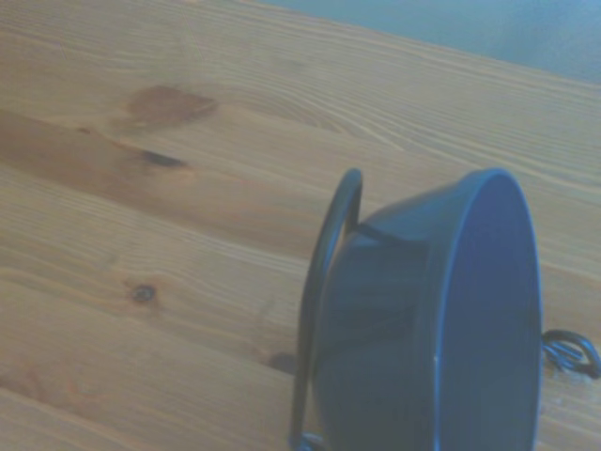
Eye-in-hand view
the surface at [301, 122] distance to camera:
13.1 inches
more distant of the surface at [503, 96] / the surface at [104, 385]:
The surface at [503, 96]
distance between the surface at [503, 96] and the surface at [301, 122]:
4.8 inches
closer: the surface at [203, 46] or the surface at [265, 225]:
The surface at [265, 225]
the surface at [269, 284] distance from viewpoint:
11.2 inches
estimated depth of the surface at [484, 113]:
13.3 inches
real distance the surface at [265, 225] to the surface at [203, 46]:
5.3 inches
